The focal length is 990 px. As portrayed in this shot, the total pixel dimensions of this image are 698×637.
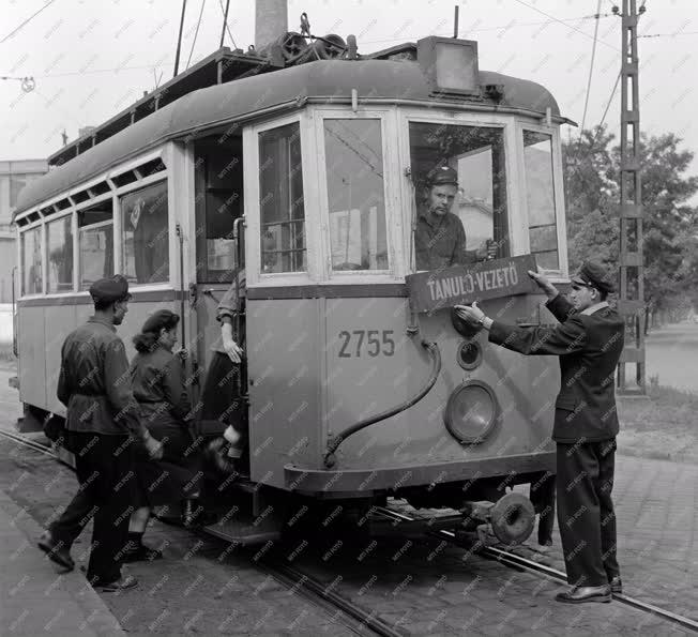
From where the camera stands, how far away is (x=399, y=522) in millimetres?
5738

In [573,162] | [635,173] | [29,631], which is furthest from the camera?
[573,162]

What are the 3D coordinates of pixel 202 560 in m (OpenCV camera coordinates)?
(-0.97, 1.61, 6.58)

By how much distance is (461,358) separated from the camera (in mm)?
5832

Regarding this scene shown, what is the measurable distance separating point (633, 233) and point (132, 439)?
25.4m

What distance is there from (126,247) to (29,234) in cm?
407

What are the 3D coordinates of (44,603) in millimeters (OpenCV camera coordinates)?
(-1592, 1489, 5156)

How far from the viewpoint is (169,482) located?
21.7 feet

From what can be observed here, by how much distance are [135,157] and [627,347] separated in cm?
941

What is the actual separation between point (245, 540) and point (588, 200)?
32.1m

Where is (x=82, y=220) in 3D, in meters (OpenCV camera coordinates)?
(-2.39, -0.89, 8.88)

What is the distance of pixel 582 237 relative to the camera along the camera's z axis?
104 feet

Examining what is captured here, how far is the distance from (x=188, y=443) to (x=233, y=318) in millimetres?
970

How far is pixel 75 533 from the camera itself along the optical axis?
5.86 m

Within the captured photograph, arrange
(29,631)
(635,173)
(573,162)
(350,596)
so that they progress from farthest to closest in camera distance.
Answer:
(573,162) → (635,173) → (350,596) → (29,631)

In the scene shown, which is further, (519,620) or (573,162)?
(573,162)

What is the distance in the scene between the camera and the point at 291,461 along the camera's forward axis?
18.7 ft

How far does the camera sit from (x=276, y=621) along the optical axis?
5262 mm

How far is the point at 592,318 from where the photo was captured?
5469 millimetres

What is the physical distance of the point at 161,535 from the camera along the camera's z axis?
24.3ft

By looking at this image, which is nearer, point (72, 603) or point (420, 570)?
point (72, 603)

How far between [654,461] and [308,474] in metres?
6.38
